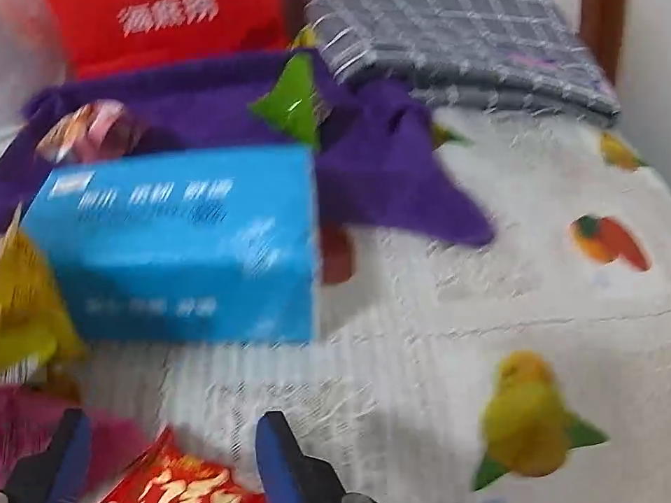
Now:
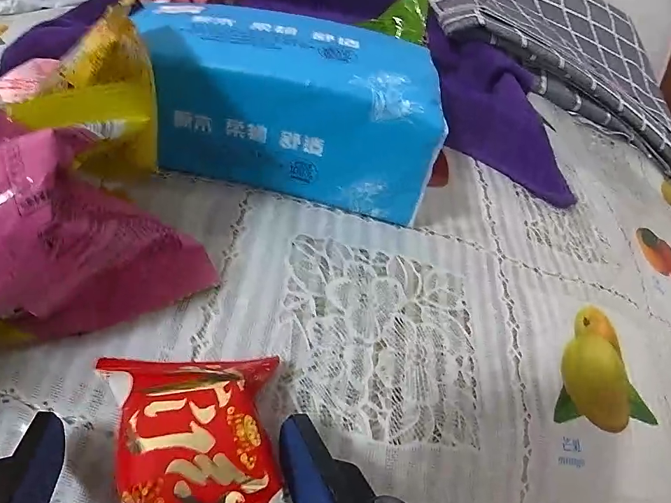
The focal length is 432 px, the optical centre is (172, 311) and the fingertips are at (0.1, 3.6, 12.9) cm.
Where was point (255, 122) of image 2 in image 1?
[154, 295]
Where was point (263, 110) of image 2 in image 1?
[156, 286]
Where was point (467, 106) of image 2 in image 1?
[361, 180]
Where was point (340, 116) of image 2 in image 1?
[219, 279]
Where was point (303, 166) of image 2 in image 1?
[204, 320]
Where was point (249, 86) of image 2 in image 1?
[137, 272]
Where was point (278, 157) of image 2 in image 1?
[182, 318]
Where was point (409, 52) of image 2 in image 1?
[283, 170]
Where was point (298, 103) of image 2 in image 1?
[182, 276]
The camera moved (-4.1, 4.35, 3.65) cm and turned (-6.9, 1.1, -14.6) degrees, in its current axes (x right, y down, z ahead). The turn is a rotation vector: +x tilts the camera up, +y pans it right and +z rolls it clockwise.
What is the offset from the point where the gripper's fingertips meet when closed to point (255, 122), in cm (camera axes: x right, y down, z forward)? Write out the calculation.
Same point in image 1: (154, 295)
Lens distortion: too large to triangulate
Depth ≈ 15.8 cm
Right of the camera ≈ 3.3 cm
Down from the camera ≈ -7.6 cm
Offset = (right, down, depth) - fingertips = (3.3, -7.6, 15.8) - (0.1, 3.6, 12.9) = (3.2, -11.2, 2.9) cm
Would closing now pinch that exact spot? no
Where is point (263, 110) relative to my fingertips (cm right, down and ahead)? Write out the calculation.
Same point in image 1: (156, 286)
Lens distortion: too large to triangulate
Depth ≈ 15.2 cm
Right of the camera ≈ 3.5 cm
Down from the camera ≈ -7.8 cm
Offset = (right, down, depth) - fingertips = (3.5, -7.8, 15.2) - (0.1, 3.6, 12.9) = (3.4, -11.4, 2.3) cm
Would closing now pinch that exact spot? no
